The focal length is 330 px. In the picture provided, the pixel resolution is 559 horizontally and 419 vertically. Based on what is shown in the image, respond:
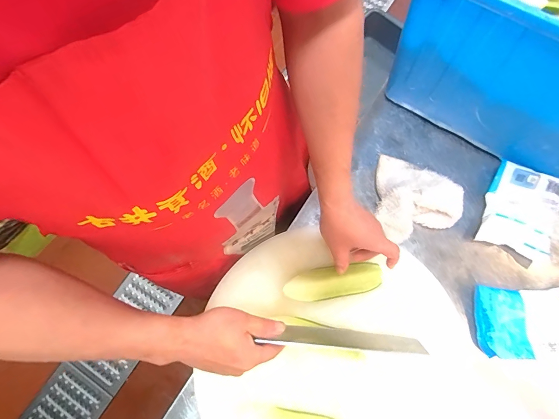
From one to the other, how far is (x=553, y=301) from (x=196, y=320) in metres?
0.59

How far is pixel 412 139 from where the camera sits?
653 millimetres

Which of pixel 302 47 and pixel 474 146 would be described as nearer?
pixel 302 47

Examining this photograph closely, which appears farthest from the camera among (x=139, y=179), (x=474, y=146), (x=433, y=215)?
(x=474, y=146)

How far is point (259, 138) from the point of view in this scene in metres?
0.34

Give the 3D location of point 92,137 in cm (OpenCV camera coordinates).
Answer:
(-11.9, -4.6, 21.5)

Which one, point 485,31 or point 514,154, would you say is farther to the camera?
point 514,154

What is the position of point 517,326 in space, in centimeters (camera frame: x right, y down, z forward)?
(38.7, 19.0, 53.0)

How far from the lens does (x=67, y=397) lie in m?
1.27

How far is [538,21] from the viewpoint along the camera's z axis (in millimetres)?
367

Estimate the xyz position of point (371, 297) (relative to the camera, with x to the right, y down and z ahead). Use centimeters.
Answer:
(16.4, 15.6, 58.8)

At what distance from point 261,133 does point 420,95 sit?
39.5cm

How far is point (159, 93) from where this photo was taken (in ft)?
0.68

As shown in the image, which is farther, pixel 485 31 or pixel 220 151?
pixel 485 31

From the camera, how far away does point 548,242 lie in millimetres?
552

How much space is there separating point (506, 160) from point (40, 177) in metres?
0.68

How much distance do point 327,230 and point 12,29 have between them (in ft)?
1.25

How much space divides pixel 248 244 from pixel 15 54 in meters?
0.41

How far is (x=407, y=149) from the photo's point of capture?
64.7cm

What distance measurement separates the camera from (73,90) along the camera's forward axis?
0.19 metres

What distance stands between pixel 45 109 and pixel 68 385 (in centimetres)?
146.3

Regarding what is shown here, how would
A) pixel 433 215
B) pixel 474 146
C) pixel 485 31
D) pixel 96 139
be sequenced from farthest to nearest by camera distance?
1. pixel 474 146
2. pixel 433 215
3. pixel 485 31
4. pixel 96 139

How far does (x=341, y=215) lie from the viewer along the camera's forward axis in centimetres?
44.7
